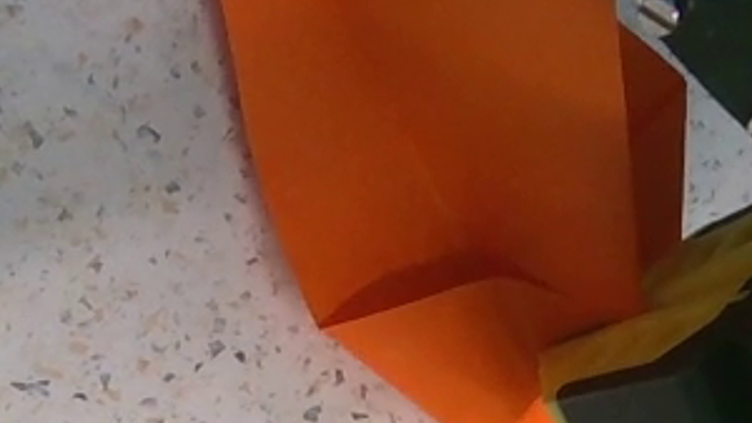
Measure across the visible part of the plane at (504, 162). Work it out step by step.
Real size ≈ 8.7 cm
Edges: (272, 223), (681, 116)
Size in pixels = √((681 − 272)² + (223 − 116)²) = 423 px
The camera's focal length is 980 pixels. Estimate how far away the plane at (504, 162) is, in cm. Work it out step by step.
Depth = focal length × real size / size in pixels = 980 × 8.7 / 423 = 20.2 cm
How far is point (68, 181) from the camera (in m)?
0.173
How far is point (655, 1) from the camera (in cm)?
13.0
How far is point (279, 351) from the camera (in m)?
0.198
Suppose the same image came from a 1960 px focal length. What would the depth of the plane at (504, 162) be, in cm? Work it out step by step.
Depth = focal length × real size / size in pixels = 1960 × 8.7 / 423 = 40.3 cm
